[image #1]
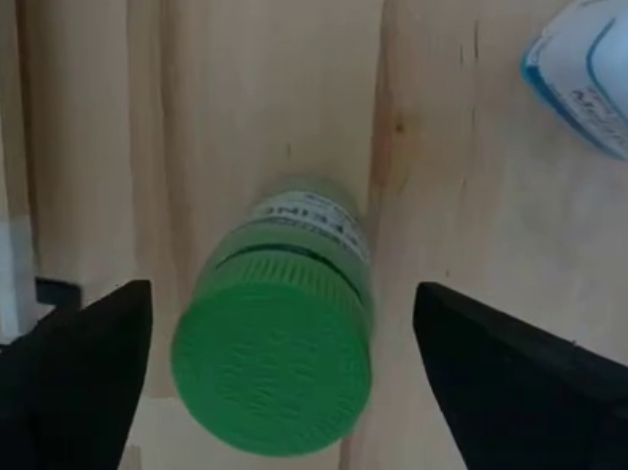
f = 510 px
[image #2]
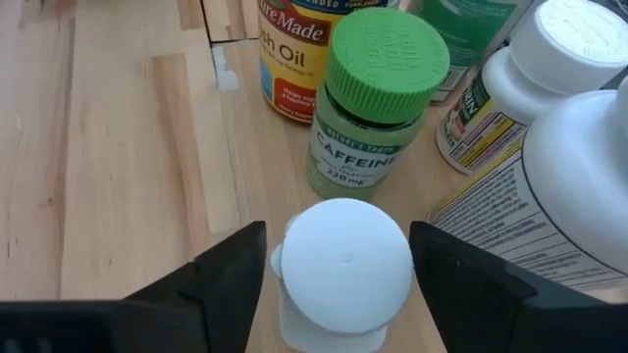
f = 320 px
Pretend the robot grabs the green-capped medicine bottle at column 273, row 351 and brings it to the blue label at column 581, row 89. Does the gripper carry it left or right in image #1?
Right.
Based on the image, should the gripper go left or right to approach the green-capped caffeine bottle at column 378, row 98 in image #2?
Right.
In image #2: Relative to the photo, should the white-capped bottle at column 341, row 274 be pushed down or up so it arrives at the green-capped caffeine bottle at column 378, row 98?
Up.
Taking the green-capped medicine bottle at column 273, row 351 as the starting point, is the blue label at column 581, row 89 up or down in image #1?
Up.
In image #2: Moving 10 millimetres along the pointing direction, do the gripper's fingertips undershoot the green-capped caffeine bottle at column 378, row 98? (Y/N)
Y.
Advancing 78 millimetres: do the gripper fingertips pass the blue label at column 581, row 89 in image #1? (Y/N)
Y.
